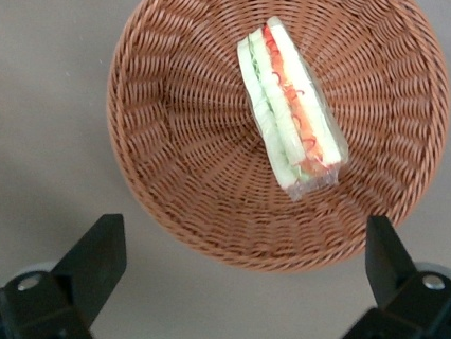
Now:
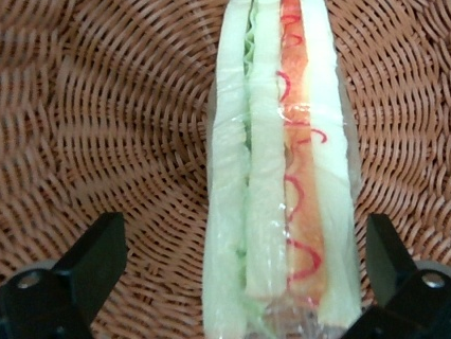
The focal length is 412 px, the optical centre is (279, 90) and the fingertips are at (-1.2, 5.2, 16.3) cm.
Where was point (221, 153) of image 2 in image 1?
[260, 118]
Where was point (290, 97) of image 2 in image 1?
[282, 81]
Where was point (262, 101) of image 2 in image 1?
[270, 89]
